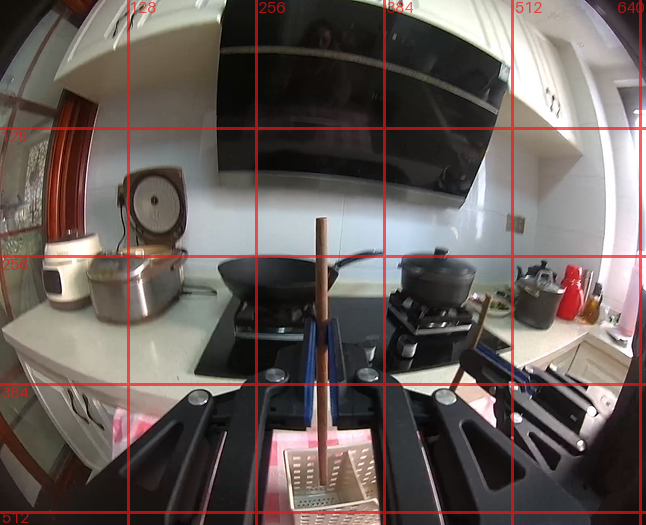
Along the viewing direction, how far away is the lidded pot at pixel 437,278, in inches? 23.8 in
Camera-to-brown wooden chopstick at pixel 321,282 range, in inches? 5.2 in
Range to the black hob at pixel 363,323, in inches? 27.3 in
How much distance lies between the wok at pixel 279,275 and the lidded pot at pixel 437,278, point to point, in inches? 17.7 in
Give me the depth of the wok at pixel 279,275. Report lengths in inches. 29.0 in
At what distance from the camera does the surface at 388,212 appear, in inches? 36.9 in
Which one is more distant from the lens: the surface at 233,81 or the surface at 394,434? the surface at 233,81
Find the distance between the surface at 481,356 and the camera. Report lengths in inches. 5.2 in
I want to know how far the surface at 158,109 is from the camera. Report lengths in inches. 27.2 in
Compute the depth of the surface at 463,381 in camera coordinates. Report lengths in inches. 16.8 in
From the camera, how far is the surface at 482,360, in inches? 5.1 in
